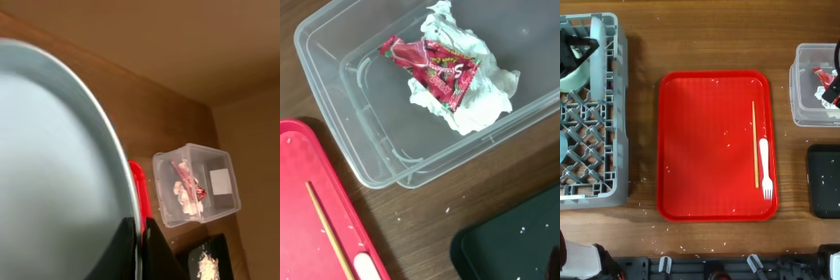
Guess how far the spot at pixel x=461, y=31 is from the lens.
34.2 cm
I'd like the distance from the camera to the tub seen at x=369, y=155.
31.4 cm
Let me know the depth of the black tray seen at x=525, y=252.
33.5 cm
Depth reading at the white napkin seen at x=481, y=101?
32.6 cm
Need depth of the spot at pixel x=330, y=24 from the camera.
31.7 cm
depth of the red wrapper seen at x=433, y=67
34.1 cm
